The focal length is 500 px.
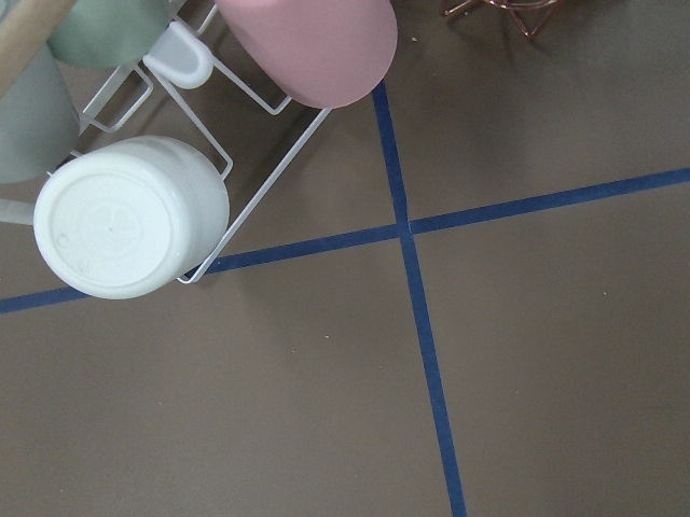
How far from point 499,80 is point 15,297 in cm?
36.9

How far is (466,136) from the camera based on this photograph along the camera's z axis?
1.120 ft

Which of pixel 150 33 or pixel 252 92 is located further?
pixel 252 92

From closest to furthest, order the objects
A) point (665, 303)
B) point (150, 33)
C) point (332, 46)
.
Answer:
point (332, 46)
point (150, 33)
point (665, 303)

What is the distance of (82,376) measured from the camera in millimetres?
353

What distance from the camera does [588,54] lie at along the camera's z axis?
0.34 m

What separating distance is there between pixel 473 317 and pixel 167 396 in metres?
0.22

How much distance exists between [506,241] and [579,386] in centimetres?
11.1

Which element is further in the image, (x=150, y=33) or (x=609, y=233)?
(x=609, y=233)

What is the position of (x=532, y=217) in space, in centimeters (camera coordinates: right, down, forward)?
(12.7, -3.0, 34.1)

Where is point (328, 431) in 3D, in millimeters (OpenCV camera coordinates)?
(-12, 118, 348)

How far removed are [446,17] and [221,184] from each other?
0.662 feet

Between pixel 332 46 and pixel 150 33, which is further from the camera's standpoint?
pixel 150 33

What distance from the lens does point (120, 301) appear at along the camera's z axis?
35.1 centimetres

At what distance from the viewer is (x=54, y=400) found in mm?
354

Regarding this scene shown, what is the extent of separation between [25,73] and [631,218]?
36.0cm

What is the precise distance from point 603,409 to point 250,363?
244mm

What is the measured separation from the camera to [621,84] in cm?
33.8

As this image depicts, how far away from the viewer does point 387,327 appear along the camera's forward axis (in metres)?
0.35

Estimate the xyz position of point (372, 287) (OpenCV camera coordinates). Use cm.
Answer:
(1.9, 1.8, 34.5)

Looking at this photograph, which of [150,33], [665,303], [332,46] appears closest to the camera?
[332,46]

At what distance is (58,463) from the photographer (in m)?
0.35

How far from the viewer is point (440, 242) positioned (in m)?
0.34
